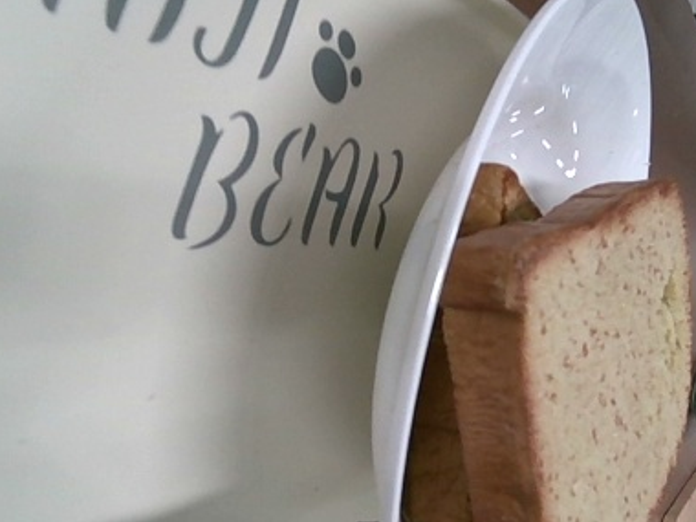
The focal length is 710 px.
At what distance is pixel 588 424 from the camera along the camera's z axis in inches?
6.77

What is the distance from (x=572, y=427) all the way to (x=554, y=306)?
1.27 inches

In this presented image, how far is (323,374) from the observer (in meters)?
0.201

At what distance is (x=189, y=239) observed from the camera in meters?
0.156

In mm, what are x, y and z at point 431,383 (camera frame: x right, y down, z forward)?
(19, 28, 161)

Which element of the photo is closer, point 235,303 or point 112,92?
point 112,92

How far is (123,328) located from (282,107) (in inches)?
2.51

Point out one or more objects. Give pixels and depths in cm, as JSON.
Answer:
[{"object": "white plate", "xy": [521, 127], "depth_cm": 22.6}, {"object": "cream bear tray", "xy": [63, 363], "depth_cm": 13.6}]

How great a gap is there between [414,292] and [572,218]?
0.052 meters

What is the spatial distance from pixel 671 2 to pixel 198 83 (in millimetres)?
390

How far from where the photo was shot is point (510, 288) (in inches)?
5.69

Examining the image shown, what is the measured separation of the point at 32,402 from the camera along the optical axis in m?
0.132

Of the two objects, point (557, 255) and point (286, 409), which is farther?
point (286, 409)

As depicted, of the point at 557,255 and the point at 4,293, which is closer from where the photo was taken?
the point at 4,293

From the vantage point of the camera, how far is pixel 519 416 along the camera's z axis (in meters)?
0.148

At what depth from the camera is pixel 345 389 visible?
0.211 metres

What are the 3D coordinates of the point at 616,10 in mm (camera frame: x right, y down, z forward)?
(80, -75, 207)

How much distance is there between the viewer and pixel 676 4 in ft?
1.476
